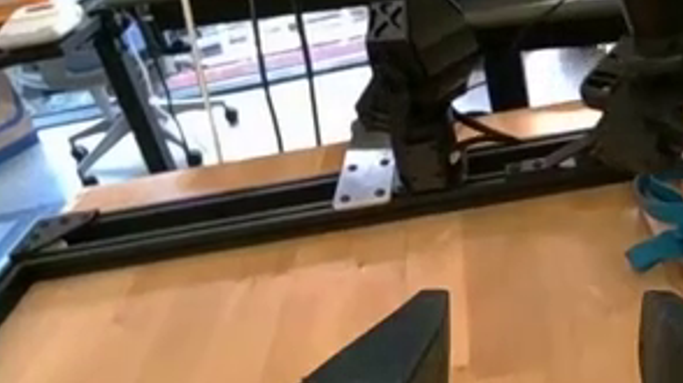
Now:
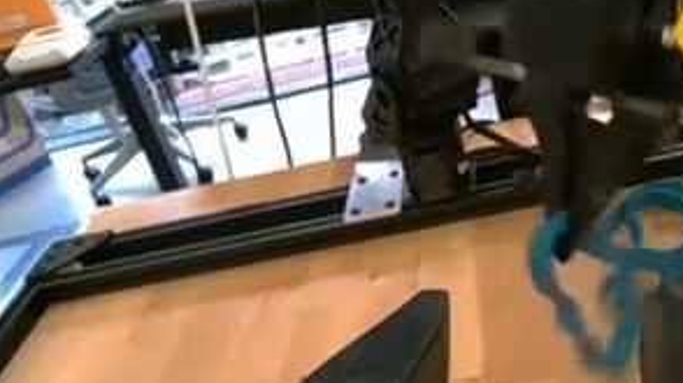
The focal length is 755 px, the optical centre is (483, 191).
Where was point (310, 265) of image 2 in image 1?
[297, 251]
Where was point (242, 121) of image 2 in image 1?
[233, 106]
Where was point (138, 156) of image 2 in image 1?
[127, 137]
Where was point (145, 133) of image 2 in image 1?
[135, 114]
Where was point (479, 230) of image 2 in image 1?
[469, 221]
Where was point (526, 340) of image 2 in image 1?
[513, 332]
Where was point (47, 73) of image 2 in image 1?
[37, 50]
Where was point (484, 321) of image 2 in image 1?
[471, 312]
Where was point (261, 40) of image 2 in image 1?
[255, 24]
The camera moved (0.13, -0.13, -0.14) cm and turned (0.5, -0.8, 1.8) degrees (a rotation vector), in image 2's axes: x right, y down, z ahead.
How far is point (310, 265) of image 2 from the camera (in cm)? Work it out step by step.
Match in image 1: (297, 251)
Lens distortion: small
Without the rotation = (297, 251) rotated by (-0.5, 0.8, -1.8) degrees = (310, 263)
Parallax in y = 263 - 265 = -2 px, too small to triangulate
Estimated depth ~ 62.5 cm
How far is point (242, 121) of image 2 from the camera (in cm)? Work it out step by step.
Match in image 1: (233, 106)
Lens distortion: small
Without the rotation = (233, 106) rotated by (-0.5, 0.8, -1.8) degrees = (242, 121)
Parallax in x = 242 - 242 = 0 px, too small to triangulate
Estimated depth ~ 307.6 cm
